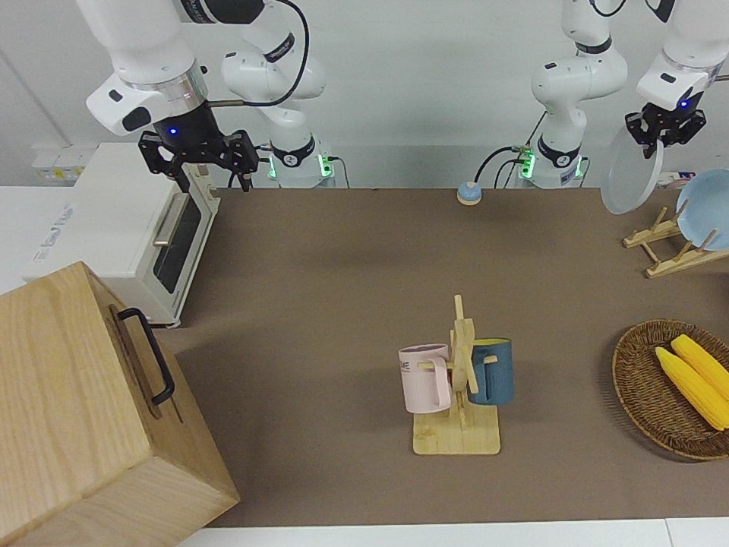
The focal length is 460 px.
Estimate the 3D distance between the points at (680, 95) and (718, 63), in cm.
6.4
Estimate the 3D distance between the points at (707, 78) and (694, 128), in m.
0.140
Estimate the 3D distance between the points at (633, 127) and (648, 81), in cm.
12.0
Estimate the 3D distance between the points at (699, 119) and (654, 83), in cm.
16.5
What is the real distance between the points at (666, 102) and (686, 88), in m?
0.032
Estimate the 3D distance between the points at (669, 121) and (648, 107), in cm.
4.8
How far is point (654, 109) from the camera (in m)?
0.759
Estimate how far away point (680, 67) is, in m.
0.670
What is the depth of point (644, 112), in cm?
79.5
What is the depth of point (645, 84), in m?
0.690
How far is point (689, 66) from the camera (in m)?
0.663
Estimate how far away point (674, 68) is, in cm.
67.7
